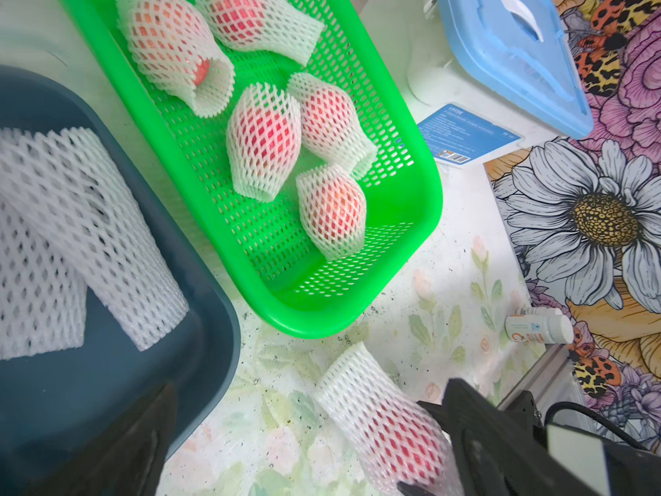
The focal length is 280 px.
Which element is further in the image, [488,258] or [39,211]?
[488,258]

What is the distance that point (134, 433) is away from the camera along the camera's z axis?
7.2 centimetres

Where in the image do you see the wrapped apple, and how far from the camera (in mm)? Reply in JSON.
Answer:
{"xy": [384, 425], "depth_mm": 220}

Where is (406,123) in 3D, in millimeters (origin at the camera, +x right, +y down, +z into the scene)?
(85, -133, 317)

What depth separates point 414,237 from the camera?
0.936 feet

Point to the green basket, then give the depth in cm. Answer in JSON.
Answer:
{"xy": [419, 240], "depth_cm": 28.6}

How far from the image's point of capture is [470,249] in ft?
1.690

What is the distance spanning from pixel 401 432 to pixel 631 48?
68.3cm

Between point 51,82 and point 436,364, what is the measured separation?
1.578ft

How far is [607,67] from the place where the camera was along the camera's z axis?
509 mm

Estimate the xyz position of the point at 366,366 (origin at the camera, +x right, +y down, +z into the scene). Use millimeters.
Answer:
(29, 91, 234)

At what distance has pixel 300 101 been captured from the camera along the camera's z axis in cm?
29.8

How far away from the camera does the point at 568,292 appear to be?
61.6 cm

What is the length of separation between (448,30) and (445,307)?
336mm

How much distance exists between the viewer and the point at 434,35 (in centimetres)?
28.5

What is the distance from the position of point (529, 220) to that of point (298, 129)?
1.992ft

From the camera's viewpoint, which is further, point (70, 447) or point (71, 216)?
point (70, 447)

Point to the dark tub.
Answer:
[182,387]

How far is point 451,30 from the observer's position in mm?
263

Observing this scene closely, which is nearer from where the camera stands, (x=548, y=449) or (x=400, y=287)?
(x=548, y=449)
